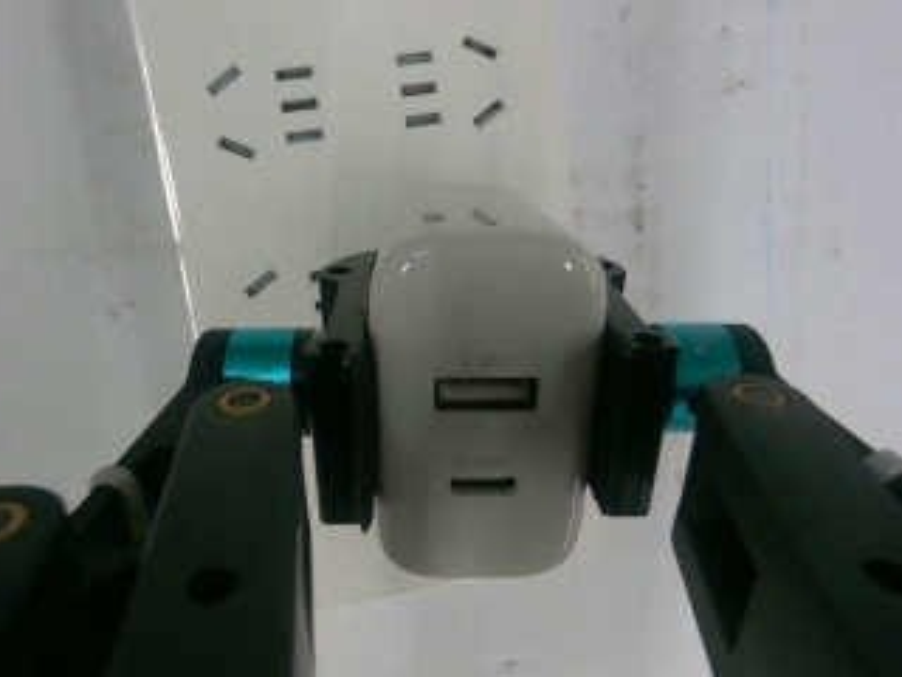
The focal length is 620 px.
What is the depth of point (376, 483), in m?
0.098
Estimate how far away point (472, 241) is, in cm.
8.4
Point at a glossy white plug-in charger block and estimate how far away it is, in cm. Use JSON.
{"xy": [489, 289], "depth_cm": 8.5}
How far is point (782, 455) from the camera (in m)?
0.065
